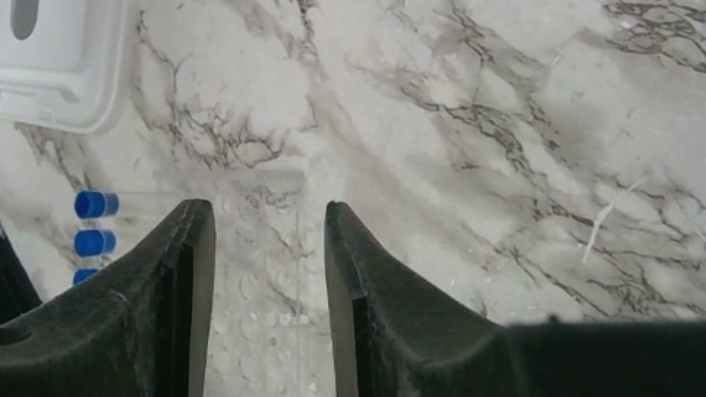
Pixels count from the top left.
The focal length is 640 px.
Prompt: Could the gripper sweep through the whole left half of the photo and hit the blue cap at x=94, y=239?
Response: yes

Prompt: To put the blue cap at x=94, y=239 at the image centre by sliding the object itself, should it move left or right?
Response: right

